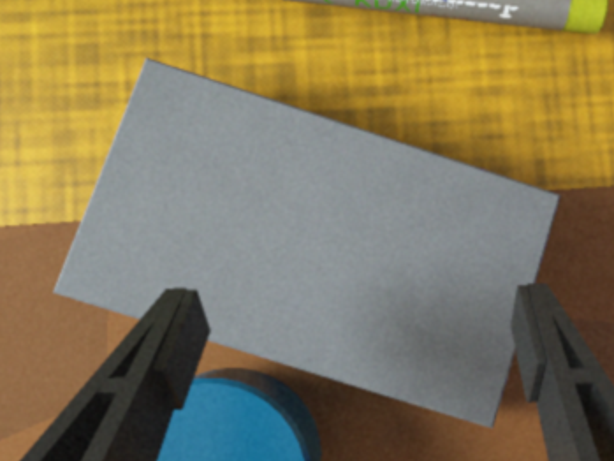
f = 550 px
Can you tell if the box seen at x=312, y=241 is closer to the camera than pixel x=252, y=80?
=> yes
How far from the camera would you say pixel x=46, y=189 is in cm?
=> Pixel x=46, y=189 is at a depth of 21cm.
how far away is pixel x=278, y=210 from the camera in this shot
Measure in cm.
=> Pixel x=278, y=210 appears at a camera distance of 16cm.
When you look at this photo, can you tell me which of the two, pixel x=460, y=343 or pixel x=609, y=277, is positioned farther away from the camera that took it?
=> Measured from the camera, the farther of pixel x=460, y=343 and pixel x=609, y=277 is pixel x=609, y=277.
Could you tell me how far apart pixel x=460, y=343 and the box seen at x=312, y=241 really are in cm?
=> The real-world distance between pixel x=460, y=343 and the box seen at x=312, y=241 is approximately 5cm.
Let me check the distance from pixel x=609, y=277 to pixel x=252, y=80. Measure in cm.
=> The distance from pixel x=609, y=277 to pixel x=252, y=80 is 14cm.
